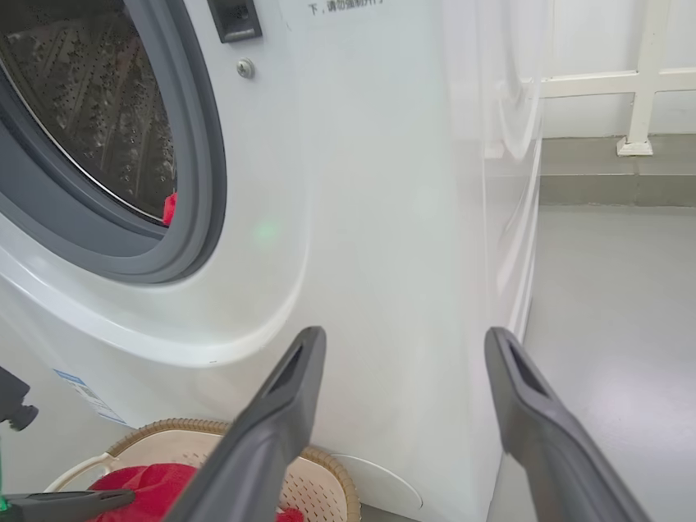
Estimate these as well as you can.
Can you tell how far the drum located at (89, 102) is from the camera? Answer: 56.8 cm from the camera.
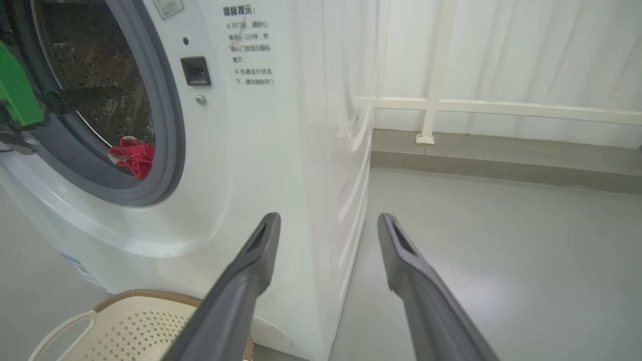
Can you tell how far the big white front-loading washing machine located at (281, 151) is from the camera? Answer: 19.0 cm from the camera.
